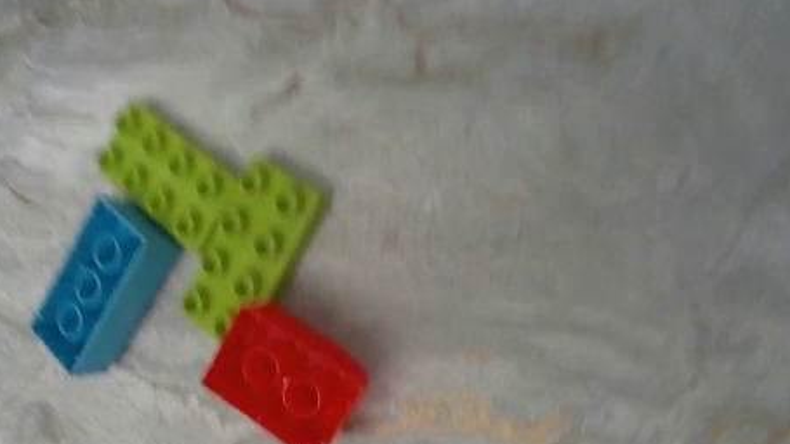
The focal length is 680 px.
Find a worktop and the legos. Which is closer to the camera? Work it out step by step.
Worktop: pixel (573, 162), depth ≈ 19.2 cm
Legos: pixel (282, 382), depth ≈ 21.4 cm
Compare the depths: 19.2 < 21.4
Closer: worktop
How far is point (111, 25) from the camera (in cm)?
28.0
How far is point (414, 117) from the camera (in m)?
0.216
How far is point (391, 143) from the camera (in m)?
0.220
